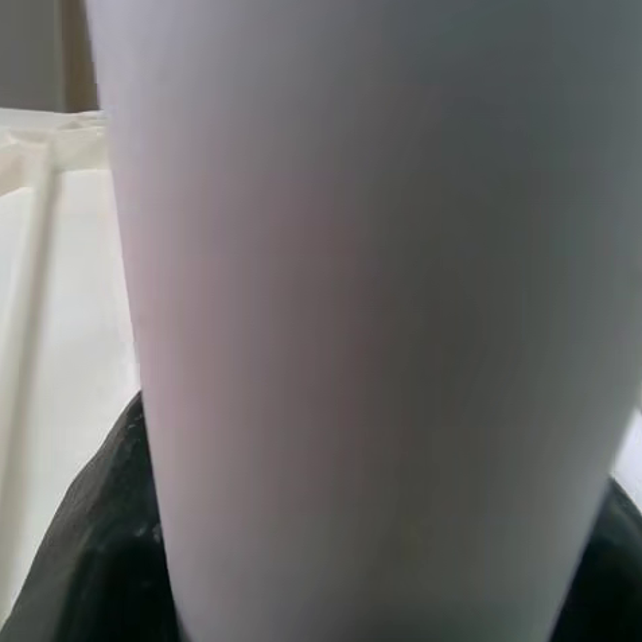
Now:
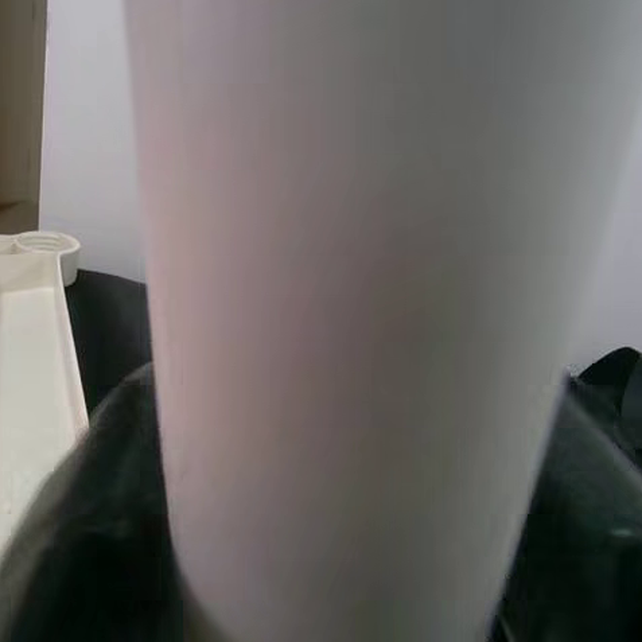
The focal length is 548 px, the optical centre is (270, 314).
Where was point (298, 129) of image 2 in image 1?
out of view
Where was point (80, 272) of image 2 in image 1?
hidden
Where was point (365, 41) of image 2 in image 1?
out of view
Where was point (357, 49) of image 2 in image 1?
out of view
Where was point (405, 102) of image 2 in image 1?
out of view
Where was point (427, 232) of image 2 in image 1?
out of view
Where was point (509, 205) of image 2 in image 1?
out of view
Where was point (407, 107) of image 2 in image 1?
out of view
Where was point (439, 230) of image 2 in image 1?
out of view
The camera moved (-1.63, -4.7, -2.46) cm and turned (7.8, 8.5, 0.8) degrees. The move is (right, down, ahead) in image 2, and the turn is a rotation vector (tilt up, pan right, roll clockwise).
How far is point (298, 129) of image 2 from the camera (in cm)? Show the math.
In image 1: out of view, so can't triangulate
Estimated depth ~ 4.7 cm
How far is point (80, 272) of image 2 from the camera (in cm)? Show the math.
In image 1: hidden, so can't triangulate
Estimated depth ~ 47.7 cm
